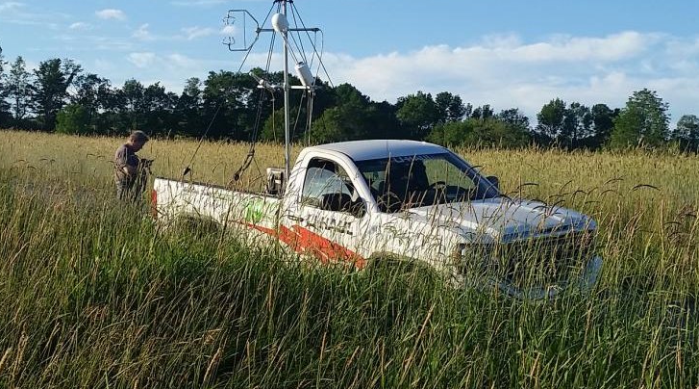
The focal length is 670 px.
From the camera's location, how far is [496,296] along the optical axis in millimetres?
4184

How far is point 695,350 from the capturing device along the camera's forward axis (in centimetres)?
397

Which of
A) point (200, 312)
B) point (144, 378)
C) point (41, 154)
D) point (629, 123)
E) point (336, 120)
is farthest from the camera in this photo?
point (629, 123)

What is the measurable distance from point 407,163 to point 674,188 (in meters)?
5.30

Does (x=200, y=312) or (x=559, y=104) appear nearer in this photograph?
(x=200, y=312)

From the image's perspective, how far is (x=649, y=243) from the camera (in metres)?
5.03

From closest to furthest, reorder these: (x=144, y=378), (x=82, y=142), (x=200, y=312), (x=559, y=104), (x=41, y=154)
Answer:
(x=144, y=378), (x=200, y=312), (x=41, y=154), (x=82, y=142), (x=559, y=104)

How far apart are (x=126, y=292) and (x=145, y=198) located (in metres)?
2.73

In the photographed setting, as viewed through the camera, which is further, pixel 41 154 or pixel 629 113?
pixel 629 113

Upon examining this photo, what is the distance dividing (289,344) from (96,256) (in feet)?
5.01

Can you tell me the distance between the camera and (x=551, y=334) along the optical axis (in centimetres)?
393

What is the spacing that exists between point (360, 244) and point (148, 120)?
5645 cm

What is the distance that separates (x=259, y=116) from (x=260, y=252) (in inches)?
196

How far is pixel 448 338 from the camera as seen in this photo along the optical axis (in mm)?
3891

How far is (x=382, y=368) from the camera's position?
3.34 metres

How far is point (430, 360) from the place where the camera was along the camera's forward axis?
11.9 ft

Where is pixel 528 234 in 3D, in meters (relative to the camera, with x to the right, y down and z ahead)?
(1.30, 0.29, 4.94)

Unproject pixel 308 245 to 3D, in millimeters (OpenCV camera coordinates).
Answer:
(-342, 417, 5578)

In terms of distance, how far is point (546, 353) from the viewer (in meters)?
3.69

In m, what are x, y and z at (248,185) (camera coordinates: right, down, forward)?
(-0.96, -0.09, 6.43)

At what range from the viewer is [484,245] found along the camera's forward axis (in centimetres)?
468

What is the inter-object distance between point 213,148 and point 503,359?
63.0 feet

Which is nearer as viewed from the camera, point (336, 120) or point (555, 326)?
point (555, 326)
